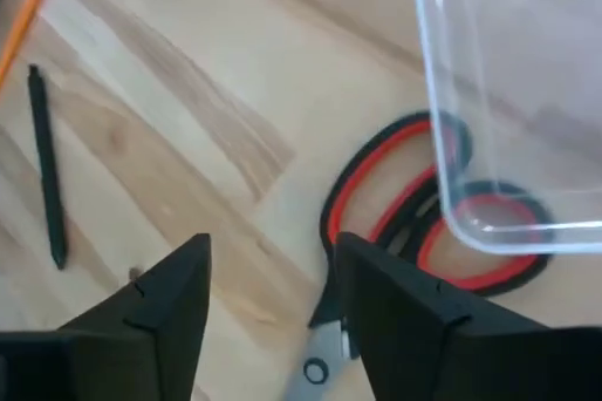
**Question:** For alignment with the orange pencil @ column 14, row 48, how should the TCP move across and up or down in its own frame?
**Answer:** left by 18.7 cm and up by 5.4 cm

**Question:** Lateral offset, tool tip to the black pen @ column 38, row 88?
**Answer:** left by 15.9 cm

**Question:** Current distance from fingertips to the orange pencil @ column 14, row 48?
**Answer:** 28.7 cm

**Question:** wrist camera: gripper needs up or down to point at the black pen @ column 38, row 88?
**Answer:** up

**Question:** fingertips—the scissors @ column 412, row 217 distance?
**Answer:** 7.2 cm

